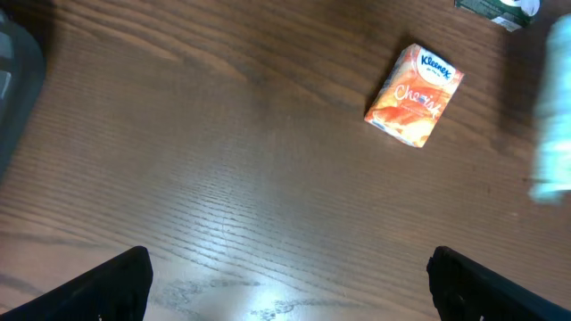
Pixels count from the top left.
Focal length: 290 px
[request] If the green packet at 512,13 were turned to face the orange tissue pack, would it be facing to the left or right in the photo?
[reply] Left
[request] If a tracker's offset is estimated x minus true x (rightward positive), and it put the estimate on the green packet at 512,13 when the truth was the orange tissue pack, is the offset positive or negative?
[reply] Positive
